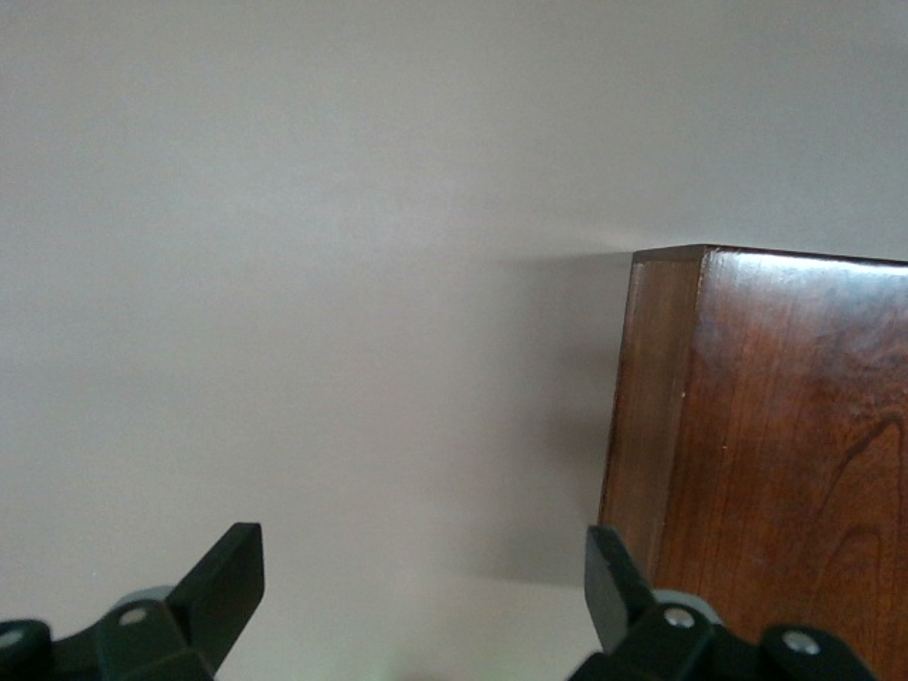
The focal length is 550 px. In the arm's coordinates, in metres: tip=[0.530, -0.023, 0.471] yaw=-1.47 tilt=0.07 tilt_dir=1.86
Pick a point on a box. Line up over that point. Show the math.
Box: at (766, 454)
Where the gripper would land: (477, 358)
Offset right in the image ~ 0.228 m
Offset up in the image ~ -0.051 m
Image right, in the arm's axes = (cos(yaw), sin(yaw)) = (cos(-1.47), sin(-1.47)) = (0.101, -0.995)
Image up, in the arm's axes = (-sin(yaw), cos(yaw)) = (0.995, 0.101)
Move = offset right * image right + offset up * image up = 0.228 * (0.101, -0.995) + (-0.051) * (0.995, 0.101) = (-0.028, -0.232) m
Target = tip + move = (0.530, -0.023) + (-0.028, -0.232) = (0.502, -0.255) m
Length of the move = sqrt((-0.028)**2 + (-0.232)**2) = 0.234 m
Lined up already (within 0.02 m)? 0.234 >= 0.02, so no
